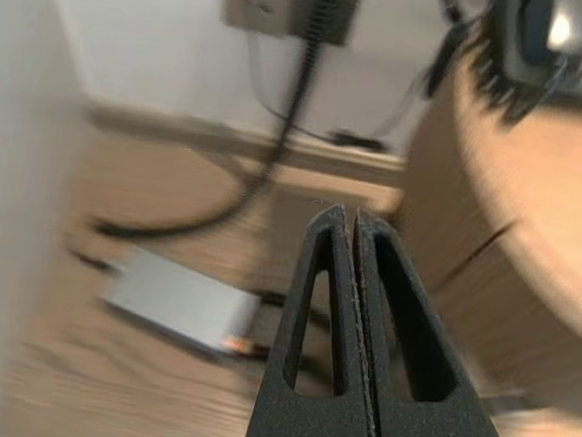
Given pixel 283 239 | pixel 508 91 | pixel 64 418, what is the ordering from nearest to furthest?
pixel 508 91, pixel 64 418, pixel 283 239

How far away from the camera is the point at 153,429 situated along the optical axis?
794mm

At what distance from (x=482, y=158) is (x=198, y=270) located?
1.997 feet

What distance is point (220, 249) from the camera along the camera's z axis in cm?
93.8

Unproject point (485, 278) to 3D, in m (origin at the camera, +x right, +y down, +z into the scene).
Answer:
(0.143, 0.044, 0.410)

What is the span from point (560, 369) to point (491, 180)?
0.485ft

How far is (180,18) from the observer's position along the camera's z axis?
30.14 inches

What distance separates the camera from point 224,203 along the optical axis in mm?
971

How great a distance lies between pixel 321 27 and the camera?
69.8 cm

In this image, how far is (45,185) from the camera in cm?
82.9

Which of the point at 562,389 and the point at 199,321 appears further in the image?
the point at 199,321

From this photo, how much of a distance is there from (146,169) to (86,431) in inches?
17.10

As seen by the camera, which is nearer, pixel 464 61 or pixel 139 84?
pixel 464 61

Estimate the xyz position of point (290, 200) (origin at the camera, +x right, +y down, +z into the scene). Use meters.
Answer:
(-0.001, -0.031, 0.995)

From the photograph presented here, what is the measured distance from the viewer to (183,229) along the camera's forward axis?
3.073 ft

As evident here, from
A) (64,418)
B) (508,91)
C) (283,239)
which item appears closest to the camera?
(508,91)

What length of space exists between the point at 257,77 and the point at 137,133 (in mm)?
271

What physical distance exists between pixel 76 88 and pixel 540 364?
2.512 ft

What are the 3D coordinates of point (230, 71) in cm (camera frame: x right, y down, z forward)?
(-8.8, -21.5, 84.4)

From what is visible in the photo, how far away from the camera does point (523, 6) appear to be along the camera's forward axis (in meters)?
0.41

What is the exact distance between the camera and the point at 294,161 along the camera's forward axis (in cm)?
100.8

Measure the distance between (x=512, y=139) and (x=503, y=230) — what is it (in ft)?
0.25

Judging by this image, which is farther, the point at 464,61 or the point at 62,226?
the point at 62,226
